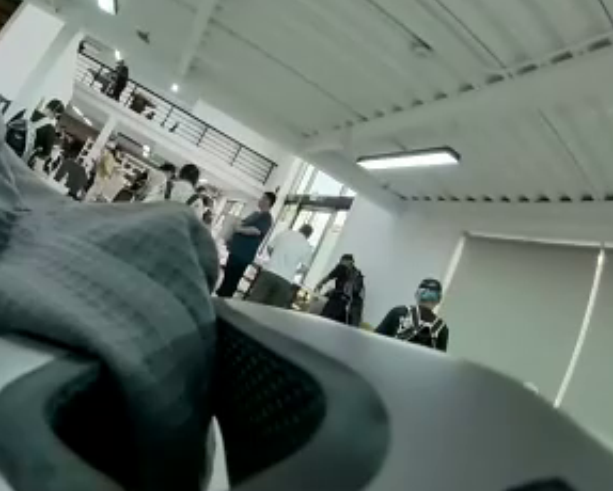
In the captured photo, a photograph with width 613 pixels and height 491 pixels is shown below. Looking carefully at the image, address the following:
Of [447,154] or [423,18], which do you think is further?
[447,154]

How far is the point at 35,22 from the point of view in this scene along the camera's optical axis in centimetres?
247.1

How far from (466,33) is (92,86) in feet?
13.375

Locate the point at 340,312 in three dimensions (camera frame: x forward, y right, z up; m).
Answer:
(4.376, 0.438, -0.850)

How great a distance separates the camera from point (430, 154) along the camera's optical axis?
2710 millimetres

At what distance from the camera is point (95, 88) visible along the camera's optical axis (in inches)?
123.77

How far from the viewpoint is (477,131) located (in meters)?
2.701

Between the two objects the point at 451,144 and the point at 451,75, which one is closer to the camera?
the point at 451,75

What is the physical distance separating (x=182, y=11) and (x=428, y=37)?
90.00 inches

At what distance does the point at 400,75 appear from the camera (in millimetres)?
2465

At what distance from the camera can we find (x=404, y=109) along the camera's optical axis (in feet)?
9.406

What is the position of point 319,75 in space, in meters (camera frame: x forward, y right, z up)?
(2.889, 0.194, 1.599)

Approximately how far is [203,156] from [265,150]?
869 mm

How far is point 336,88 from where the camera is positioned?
9.886 ft

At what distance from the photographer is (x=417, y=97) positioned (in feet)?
8.782

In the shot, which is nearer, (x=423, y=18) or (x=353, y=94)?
(x=423, y=18)

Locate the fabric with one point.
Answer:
(58, 299)

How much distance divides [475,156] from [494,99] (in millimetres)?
1080
